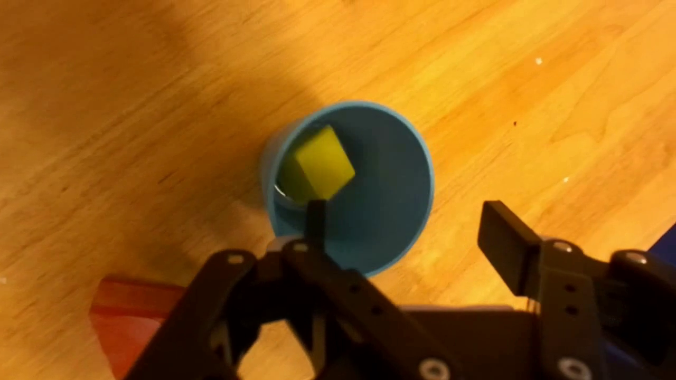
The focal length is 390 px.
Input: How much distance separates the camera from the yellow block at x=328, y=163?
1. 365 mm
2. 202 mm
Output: 2.
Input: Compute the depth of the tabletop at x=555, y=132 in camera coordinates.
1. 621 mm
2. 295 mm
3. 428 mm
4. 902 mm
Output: 2.
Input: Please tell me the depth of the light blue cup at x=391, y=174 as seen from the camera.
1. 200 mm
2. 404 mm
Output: 1.
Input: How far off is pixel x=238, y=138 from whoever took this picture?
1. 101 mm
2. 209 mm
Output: 2.
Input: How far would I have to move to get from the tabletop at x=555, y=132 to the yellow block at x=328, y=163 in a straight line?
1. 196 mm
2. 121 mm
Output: 1.
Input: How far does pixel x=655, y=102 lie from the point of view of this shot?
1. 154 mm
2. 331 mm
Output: 2.
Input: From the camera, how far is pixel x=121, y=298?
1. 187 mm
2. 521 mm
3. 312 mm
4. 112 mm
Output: 1.
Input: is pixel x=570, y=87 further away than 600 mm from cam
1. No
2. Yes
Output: 1.
